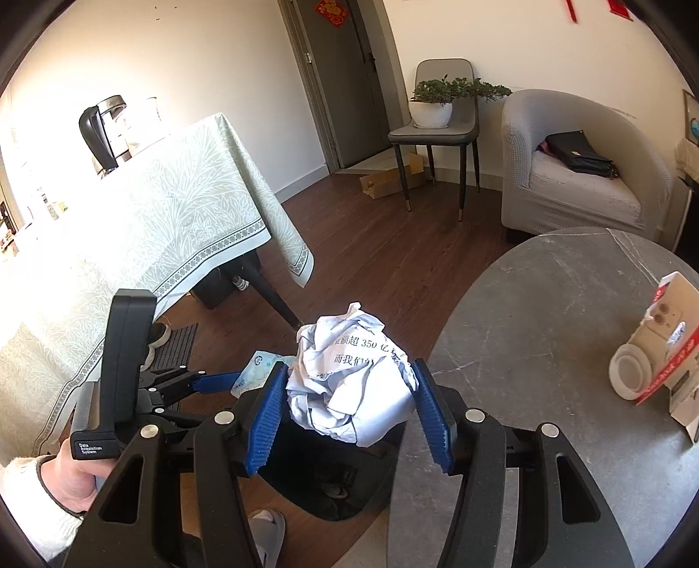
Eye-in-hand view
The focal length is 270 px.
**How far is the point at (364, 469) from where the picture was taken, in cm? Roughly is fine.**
Its depth is about 54 centimeters.

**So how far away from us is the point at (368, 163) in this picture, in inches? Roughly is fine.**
It's 86 inches away.

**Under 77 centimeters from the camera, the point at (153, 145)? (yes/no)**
Yes.

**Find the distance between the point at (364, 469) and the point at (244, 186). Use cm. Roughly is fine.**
~67 centimeters

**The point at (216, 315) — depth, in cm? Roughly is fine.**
Maybe 112 centimeters.

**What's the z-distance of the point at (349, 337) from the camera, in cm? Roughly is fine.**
10 centimeters or so.

